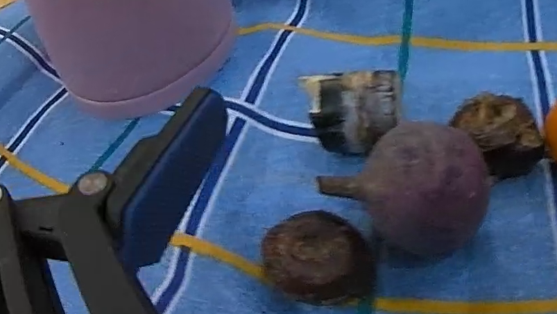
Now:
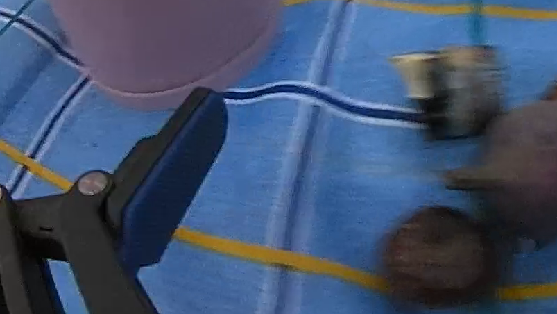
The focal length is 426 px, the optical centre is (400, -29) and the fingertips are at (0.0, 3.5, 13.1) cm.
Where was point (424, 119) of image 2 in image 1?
[318, 134]
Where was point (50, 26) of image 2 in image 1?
[37, 43]
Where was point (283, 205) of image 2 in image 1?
[194, 200]
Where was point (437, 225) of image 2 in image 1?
[314, 227]
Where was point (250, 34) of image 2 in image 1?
[198, 56]
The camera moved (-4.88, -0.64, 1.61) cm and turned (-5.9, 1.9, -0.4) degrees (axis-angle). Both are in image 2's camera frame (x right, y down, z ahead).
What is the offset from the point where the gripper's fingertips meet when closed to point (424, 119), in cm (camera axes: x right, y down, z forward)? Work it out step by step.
In image 1: (318, 134)
Lens distortion: noticeable, but triangulation still works here
Corrected for the turn = (318, 134) rotated by (5.9, -1.9, 0.4) degrees = (305, 86)
Disparity in x = 305 − 424 = -119 px
Pixels from centre = 305 − 400 = -95 px
Depth = (focal length × move right − pixels from centre × move ahead) ÷ disparity = (426 × (-4.88) − (-95) × 1.61) ÷ (-119) = (-2078.88 − (-152.95)) ÷ (-119) = -1925.93 ÷ (-119) = 16.2 cm
Right of the camera ≈ 1.0 cm
Down from the camera ≈ 5.9 cm
From the fingertips = (right, down, depth) − fingertips = (1.0, 5.9, 16.2) − (0.0, 3.5, 13.1) = (1.0, 2.4, 3.1) cm
Between the fingers? no
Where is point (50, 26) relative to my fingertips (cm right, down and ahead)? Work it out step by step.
In image 1: (37, 43)
Lens distortion: too large to triangulate
Estimated depth ≈ 20.6 cm
Right of the camera ≈ -22.8 cm
Down from the camera ≈ 3.6 cm
From the fingertips = (right, down, depth) − fingertips = (-22.8, 3.6, 20.6) − (0.0, 3.5, 13.1) = (-22.8, 0.1, 7.5) cm
Between the fingers? no
